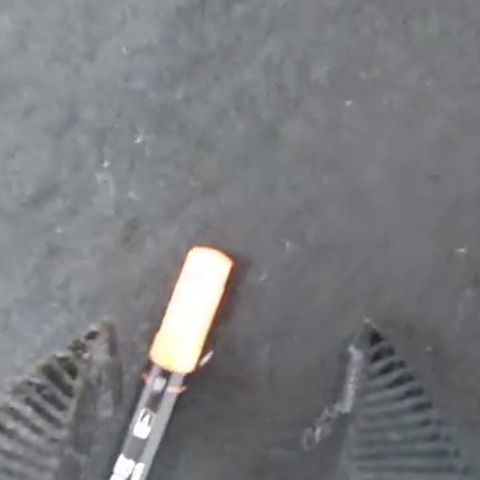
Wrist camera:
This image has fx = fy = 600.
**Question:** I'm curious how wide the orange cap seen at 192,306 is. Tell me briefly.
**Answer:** Just about 0.011 meters.

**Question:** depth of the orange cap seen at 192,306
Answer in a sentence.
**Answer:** The camera is 0.134 meters from the orange cap seen at 192,306.

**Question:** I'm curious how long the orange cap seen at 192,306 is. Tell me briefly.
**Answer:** About 0.029 meters.

